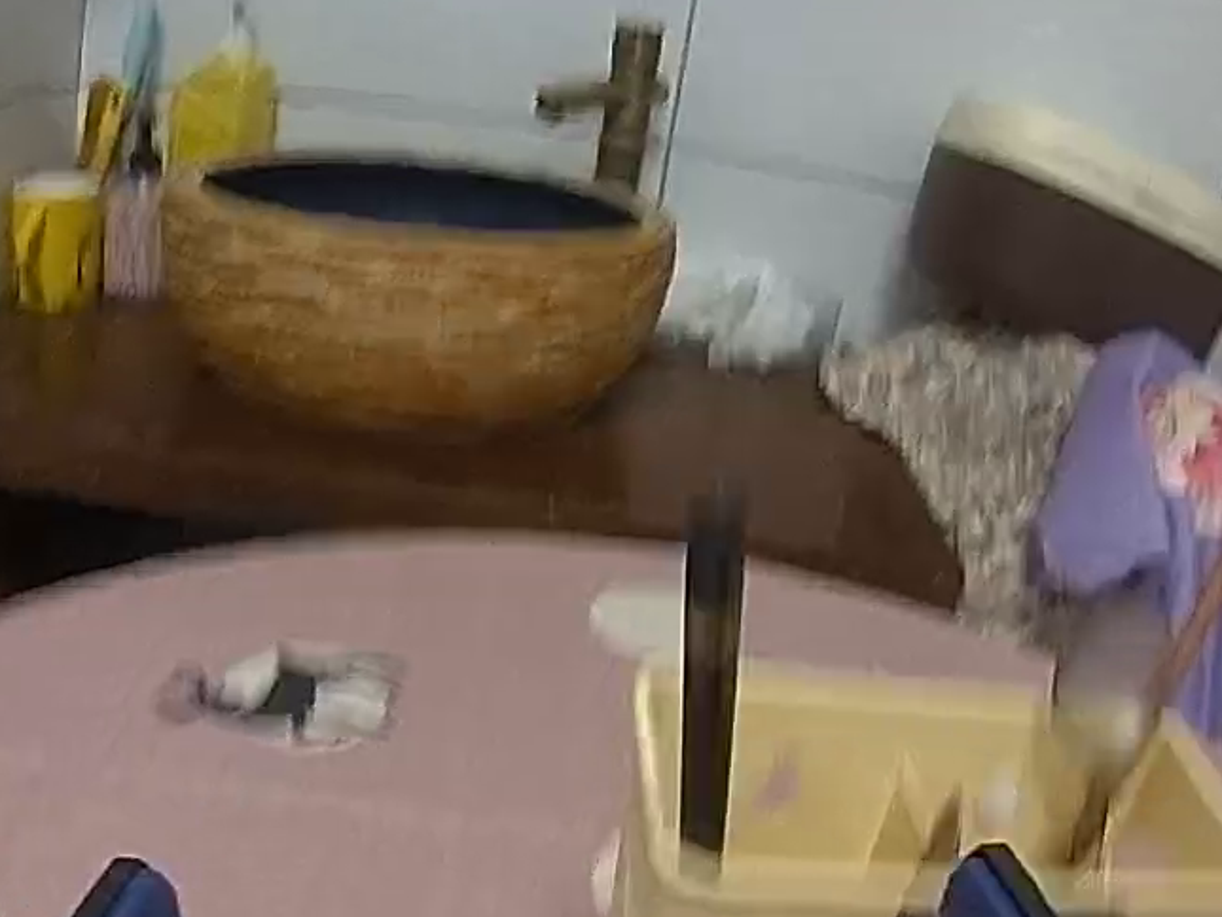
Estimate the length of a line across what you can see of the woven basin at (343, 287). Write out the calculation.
True size: about 33.9 cm
Edge pixels: (167, 283), (659, 305)
Size in pixels = sqrt((659 - 167)^2 + (305 - 283)^2) = 492 px
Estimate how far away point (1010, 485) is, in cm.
80.9
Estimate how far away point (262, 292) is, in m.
0.700
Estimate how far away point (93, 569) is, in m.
0.822
